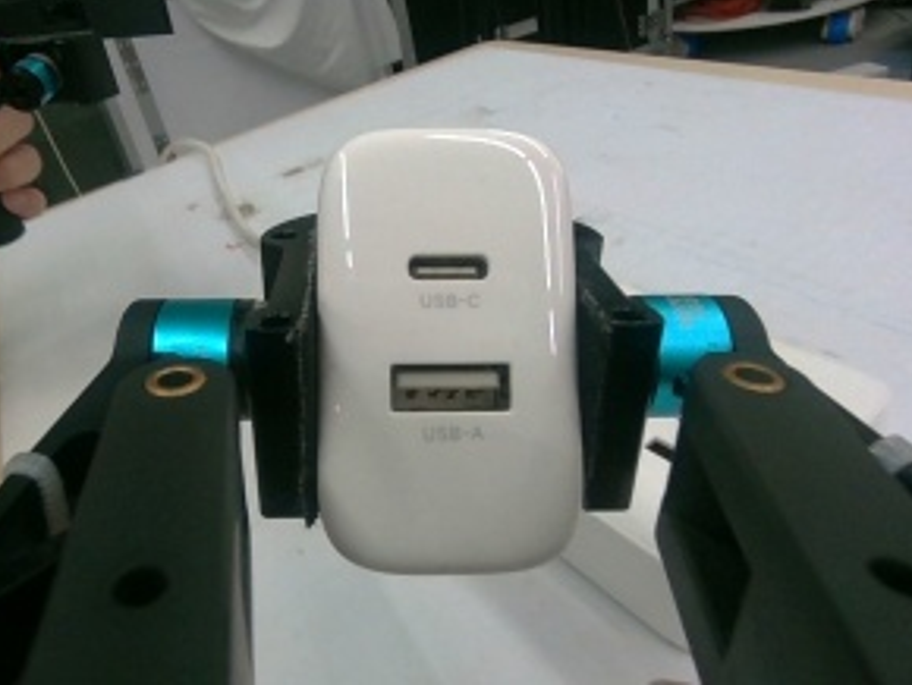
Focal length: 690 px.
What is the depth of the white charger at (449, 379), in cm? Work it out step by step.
Physical span ~ 6.0 cm
Edge pixels: (449, 130), (449, 570)
Span in the image = 570 - 130 = 440 px
Distance from the camera = focal length * physical span / span in the image = 690 * 6.0 / 440 = 9.4 cm
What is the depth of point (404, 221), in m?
0.095
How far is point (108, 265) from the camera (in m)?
0.449
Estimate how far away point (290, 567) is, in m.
0.211
